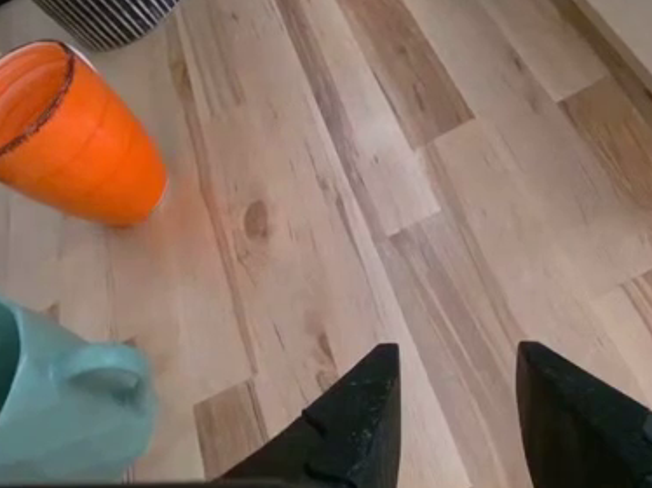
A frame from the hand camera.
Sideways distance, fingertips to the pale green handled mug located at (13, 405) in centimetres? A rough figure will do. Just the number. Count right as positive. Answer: -18
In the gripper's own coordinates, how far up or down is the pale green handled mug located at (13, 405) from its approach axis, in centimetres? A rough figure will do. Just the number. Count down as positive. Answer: 8
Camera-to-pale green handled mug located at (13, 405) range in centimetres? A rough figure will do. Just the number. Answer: 23
